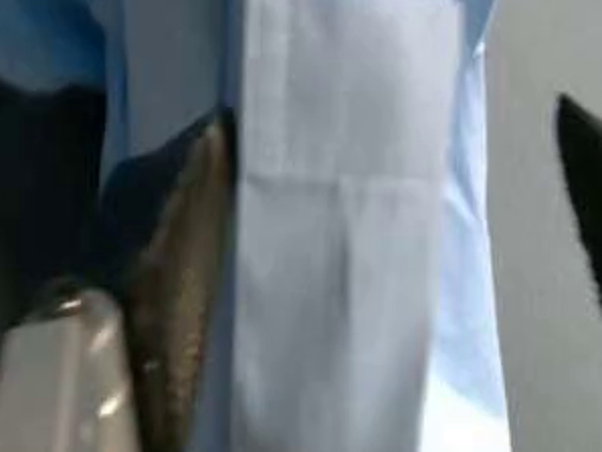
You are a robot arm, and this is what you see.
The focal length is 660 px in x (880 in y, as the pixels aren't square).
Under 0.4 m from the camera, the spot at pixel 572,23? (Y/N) N
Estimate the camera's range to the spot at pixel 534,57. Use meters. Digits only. 0.500
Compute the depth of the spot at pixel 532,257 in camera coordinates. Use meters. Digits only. 0.497
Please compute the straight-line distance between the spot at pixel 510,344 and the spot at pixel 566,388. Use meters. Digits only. 0.047
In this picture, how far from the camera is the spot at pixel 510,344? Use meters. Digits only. 0.505
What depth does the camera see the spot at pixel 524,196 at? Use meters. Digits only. 0.502
